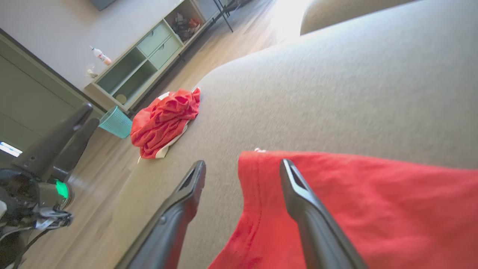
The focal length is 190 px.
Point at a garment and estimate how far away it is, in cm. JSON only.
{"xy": [161, 120], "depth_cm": 34.9}
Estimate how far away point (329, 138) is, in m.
0.183
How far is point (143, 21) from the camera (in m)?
1.909
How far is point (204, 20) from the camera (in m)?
2.157
